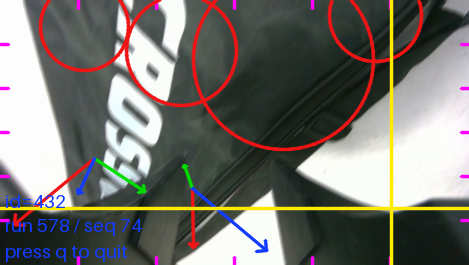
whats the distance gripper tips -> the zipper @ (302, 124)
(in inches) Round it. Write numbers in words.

Two inches.

